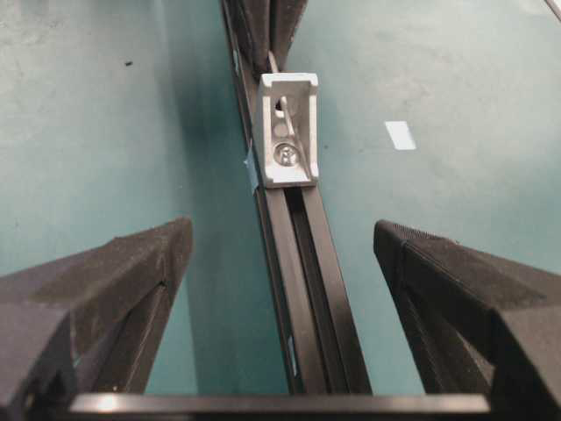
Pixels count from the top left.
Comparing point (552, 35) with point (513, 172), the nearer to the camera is point (513, 172).
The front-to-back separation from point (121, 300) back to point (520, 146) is 16 centimeters.
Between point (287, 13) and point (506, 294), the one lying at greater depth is point (287, 13).
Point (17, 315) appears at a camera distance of 9 centimeters.
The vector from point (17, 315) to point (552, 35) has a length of 34 centimeters.
